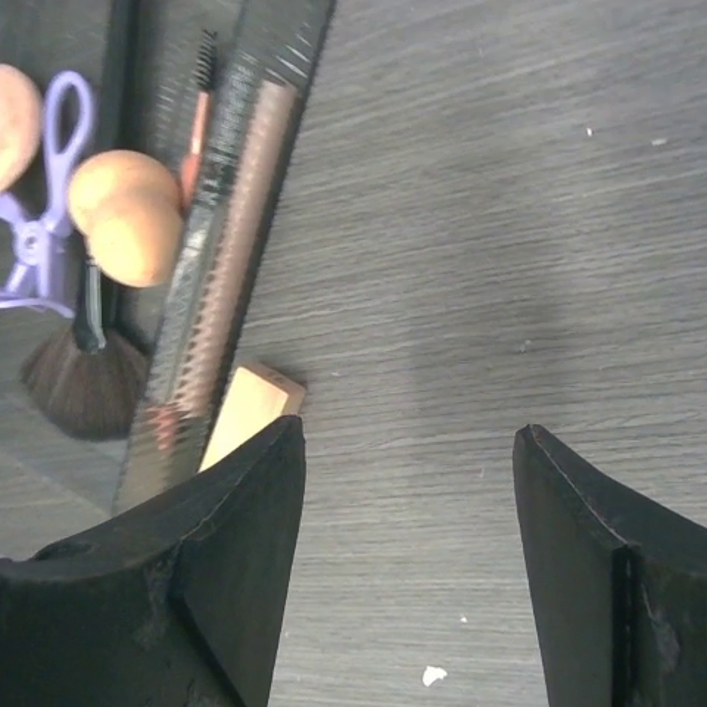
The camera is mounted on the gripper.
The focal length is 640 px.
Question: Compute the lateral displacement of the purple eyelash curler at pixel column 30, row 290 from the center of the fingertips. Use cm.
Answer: 15.7 centimetres left.

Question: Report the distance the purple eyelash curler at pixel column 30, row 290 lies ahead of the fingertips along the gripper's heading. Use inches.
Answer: 4.2 inches.

